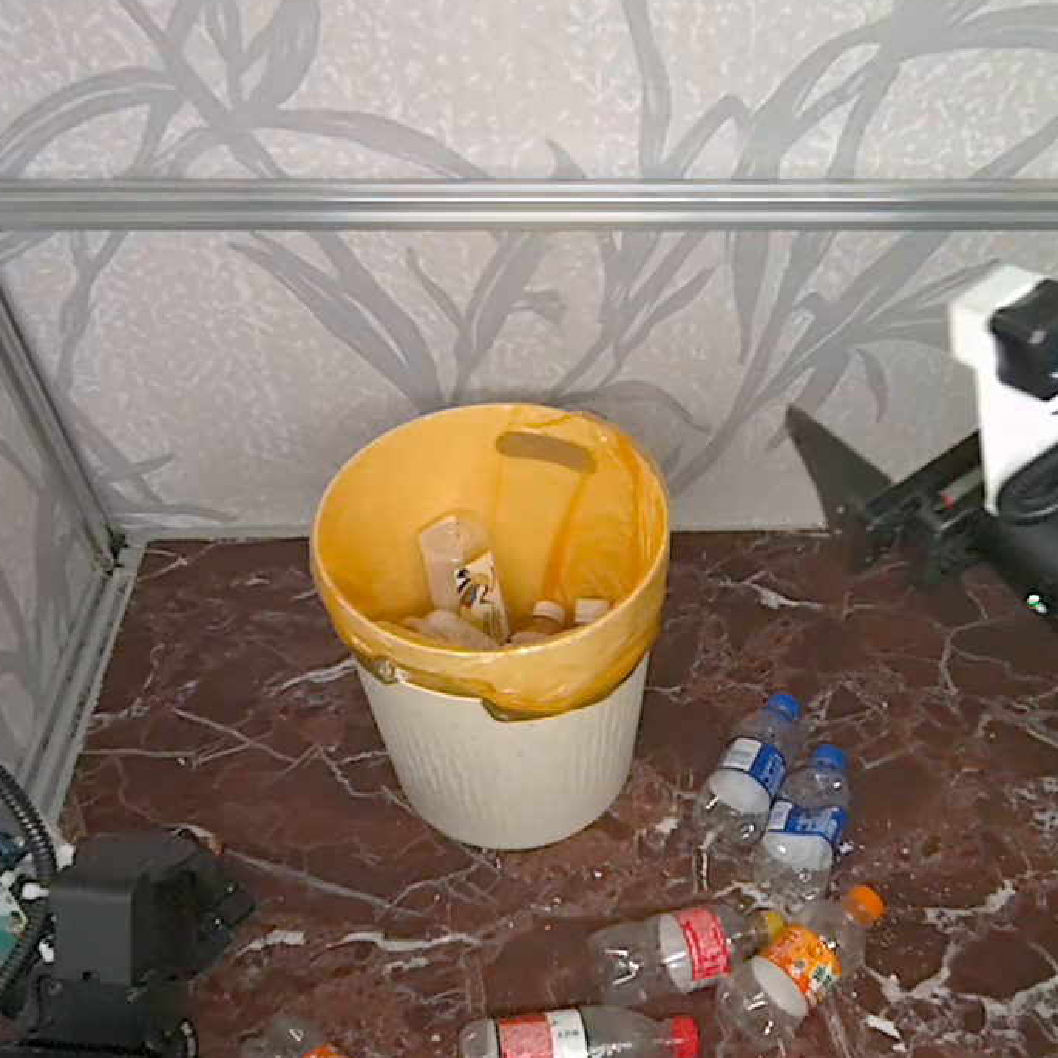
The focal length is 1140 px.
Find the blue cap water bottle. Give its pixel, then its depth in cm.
(751, 774), 97.4 cm
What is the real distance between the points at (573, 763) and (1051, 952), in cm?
42.0
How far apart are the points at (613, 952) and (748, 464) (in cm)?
56.6
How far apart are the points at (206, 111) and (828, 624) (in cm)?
73.0
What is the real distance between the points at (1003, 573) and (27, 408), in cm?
96.2
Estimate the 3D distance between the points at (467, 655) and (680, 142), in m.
0.492
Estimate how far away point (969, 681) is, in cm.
111.4
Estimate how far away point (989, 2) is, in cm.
86.4
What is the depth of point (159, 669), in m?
1.116
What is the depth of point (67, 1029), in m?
0.533
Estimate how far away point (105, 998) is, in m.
0.530
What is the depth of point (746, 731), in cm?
101.7
